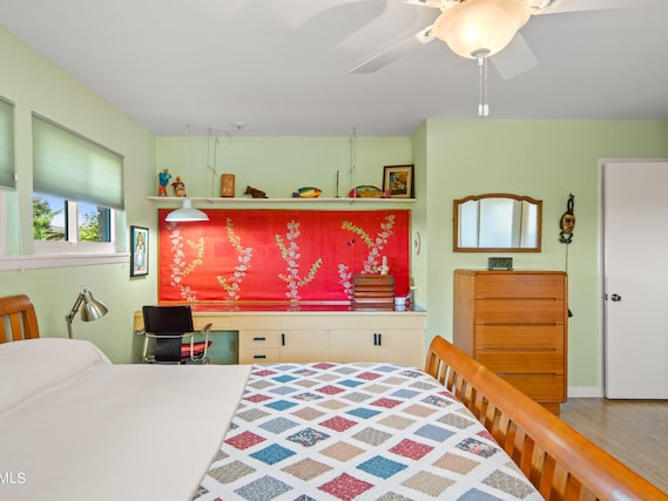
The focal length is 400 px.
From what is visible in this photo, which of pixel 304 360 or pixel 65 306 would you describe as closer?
pixel 65 306

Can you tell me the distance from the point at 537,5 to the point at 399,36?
2.75 feet

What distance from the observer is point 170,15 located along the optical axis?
1.86 meters

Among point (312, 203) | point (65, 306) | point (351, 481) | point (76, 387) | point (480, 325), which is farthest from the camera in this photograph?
point (312, 203)

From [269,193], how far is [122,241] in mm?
1380

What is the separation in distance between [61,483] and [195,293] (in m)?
2.96

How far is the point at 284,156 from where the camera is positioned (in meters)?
3.90

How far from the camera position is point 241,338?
337 centimetres

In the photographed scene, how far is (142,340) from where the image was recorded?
3.48m

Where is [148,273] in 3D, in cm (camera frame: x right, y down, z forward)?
(-170, 22, 362)

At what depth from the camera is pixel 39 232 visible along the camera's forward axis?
2.34 m

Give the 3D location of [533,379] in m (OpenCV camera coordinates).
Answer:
(1.48, 0.96, 3.04)

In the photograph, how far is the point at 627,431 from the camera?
289 cm

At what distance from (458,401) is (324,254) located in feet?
7.90

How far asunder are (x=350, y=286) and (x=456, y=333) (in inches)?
41.7

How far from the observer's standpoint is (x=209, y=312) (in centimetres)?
333

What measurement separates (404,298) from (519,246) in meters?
1.06

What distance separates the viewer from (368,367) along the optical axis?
6.91ft

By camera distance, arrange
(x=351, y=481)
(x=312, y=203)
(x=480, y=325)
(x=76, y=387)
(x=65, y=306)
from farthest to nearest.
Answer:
(x=312, y=203), (x=480, y=325), (x=65, y=306), (x=76, y=387), (x=351, y=481)

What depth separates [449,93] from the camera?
9.36ft

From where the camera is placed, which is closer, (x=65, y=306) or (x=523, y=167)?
(x=65, y=306)

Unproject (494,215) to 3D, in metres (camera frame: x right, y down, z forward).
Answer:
(1.37, -0.30, 3.49)

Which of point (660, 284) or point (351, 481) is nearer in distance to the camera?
point (351, 481)
